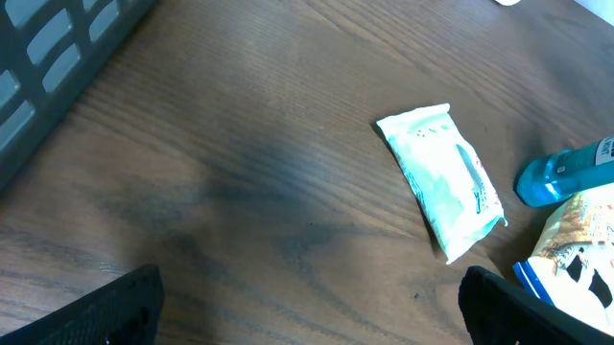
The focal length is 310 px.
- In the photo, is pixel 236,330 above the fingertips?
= no
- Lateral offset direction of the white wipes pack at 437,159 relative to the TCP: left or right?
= right
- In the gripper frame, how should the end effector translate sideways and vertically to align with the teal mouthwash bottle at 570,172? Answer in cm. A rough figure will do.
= right: 24, then down: 5
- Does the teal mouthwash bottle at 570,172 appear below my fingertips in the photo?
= no
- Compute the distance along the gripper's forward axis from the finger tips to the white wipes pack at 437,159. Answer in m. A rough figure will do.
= 0.15
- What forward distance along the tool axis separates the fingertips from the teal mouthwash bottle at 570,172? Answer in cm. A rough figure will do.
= 18
